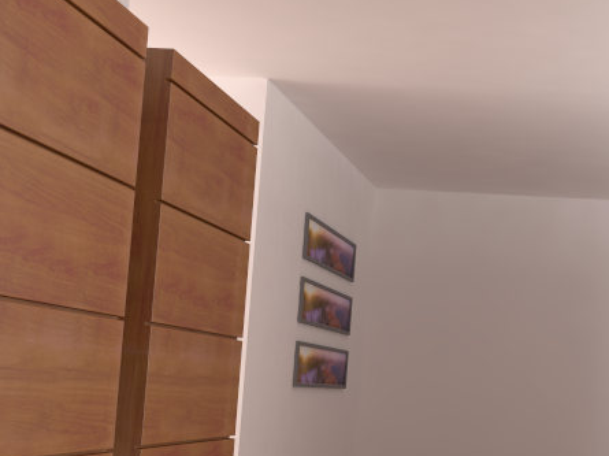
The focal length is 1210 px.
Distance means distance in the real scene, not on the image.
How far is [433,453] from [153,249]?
5315 mm

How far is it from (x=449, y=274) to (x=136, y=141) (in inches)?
216

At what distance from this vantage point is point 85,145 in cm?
294

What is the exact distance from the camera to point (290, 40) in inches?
202

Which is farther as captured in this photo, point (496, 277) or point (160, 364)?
point (496, 277)

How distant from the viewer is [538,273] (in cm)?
837

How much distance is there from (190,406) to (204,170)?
0.72m

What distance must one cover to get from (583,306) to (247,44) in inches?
154

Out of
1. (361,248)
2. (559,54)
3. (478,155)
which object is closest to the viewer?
(559,54)

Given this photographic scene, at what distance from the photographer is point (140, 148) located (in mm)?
3485

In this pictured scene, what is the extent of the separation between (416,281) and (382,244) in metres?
0.36

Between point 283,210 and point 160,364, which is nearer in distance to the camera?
point 160,364

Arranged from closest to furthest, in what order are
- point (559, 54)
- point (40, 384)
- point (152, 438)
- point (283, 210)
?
1. point (40, 384)
2. point (152, 438)
3. point (559, 54)
4. point (283, 210)

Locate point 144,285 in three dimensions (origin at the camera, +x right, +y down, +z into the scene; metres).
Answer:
(-0.44, 0.16, 3.43)

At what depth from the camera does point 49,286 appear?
2785 millimetres

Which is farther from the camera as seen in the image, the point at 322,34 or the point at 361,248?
the point at 361,248

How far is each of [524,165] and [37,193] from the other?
198 inches

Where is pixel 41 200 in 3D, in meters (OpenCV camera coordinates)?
(-0.56, -0.06, 2.73)

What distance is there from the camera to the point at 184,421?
12.1ft

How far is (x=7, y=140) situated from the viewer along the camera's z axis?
2.58m

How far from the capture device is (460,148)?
7.03 meters

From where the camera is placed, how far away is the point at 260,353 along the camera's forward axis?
233 inches

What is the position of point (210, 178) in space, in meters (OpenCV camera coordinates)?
(-0.29, -0.15, 3.85)
